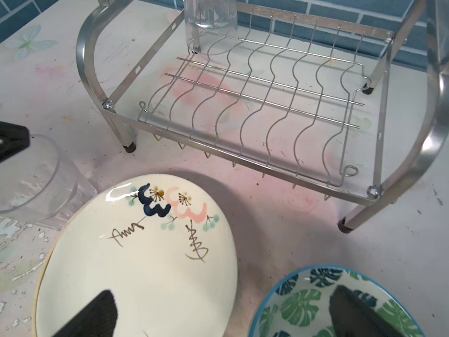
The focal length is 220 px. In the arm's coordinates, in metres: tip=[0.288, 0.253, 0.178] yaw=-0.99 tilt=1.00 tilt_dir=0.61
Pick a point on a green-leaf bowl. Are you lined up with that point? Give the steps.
Green-leaf bowl: at (309, 308)
Going straight down, the gripper lands at: (226, 307)
Offset right in the image ≈ 0.070 m
Offset up in the image ≈ -0.002 m
Image right, in the arm's axes = (cos(yaw), sin(yaw)) = (cos(-0.99), sin(-0.99)) = (0.549, -0.836)
Image up, in the arm's axes = (-sin(yaw), cos(yaw)) = (0.836, 0.549)
Move = offset right · image right + offset up · image up = 0.070 · (0.549, -0.836) + (-0.002) · (0.836, 0.549) = (0.037, -0.060) m
New position = tip + move = (0.288, 0.253) + (0.037, -0.060) = (0.325, 0.193) m
Distance to move = √(0.037² + (-0.060)²) = 0.070 m
Lined up (within 0.02 m)? 0.070 ≥ 0.02, so no
